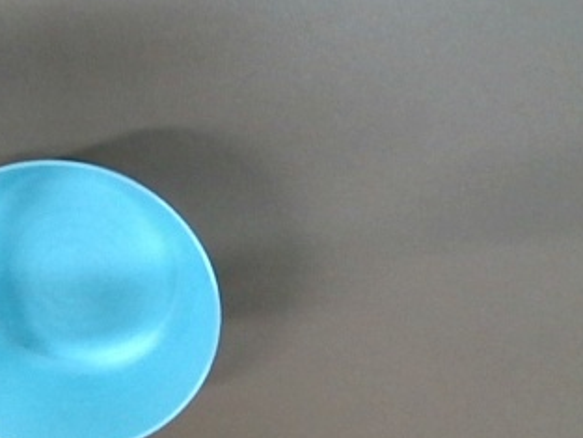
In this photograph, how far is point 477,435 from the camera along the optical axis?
0.35m

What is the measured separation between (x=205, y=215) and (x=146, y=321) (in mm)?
55

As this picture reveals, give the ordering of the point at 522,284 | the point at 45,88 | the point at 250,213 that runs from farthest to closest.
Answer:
1. the point at 522,284
2. the point at 250,213
3. the point at 45,88

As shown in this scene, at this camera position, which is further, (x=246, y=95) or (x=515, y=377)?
(x=515, y=377)

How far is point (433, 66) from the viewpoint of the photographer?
0.29 m

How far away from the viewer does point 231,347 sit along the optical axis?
1.052 feet

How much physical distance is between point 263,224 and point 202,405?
3.62 inches

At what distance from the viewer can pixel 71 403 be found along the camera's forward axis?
0.972 feet

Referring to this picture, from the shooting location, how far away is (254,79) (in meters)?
0.28

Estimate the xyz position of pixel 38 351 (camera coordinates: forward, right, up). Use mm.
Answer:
(308, -113, -59)

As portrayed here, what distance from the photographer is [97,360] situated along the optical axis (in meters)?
0.31

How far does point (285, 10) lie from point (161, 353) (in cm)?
14.9

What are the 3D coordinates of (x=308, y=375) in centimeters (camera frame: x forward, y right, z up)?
(32.9, 0.7, -7.1)

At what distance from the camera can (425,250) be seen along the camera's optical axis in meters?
0.32

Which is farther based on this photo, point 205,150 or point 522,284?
point 522,284

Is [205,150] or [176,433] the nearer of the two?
[205,150]

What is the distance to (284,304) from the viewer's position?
12.48 inches

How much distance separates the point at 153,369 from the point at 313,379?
7.5cm

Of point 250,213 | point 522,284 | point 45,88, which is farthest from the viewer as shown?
point 522,284

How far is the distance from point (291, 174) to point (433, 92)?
6.4 centimetres

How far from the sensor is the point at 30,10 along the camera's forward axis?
265 mm

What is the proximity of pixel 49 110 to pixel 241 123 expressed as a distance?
0.08 m

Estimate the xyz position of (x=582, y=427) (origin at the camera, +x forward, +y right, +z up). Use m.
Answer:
(0.355, 0.135, -0.098)
